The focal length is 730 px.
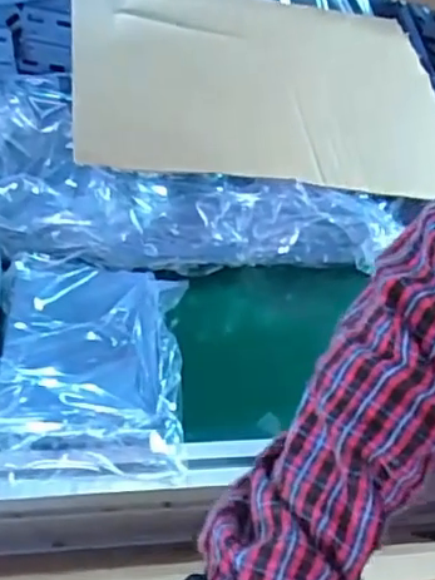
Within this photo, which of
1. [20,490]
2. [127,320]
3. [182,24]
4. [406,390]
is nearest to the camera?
[406,390]

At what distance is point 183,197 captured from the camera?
2.357 ft

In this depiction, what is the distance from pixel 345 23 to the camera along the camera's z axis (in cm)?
99.0

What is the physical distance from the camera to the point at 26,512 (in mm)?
512

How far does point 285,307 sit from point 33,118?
1.194 ft

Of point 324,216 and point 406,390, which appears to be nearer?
point 406,390

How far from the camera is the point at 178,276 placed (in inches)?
28.72

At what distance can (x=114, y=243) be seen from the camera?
0.710m

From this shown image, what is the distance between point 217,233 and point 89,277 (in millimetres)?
131

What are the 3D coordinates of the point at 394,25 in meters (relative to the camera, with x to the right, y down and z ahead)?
(0.247, -0.369, 1.027)

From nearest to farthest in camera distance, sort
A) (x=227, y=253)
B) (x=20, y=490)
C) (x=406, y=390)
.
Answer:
1. (x=406, y=390)
2. (x=20, y=490)
3. (x=227, y=253)

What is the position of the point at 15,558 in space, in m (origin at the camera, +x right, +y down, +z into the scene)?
(-0.150, 0.200, 0.545)

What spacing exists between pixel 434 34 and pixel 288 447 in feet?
3.339

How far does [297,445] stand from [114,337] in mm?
273

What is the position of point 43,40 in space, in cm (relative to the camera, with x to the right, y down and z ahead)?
(-22.3, -31.9, 94.0)

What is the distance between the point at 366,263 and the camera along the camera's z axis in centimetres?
73.9

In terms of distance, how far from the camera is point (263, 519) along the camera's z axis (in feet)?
1.198

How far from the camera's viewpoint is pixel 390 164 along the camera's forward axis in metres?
1.042

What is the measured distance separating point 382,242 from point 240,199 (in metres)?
0.149

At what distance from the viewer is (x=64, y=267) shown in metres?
0.685

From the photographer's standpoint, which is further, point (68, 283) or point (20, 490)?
point (68, 283)

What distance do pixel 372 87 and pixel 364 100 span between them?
0.85 inches

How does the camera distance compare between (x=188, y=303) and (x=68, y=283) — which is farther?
(x=188, y=303)
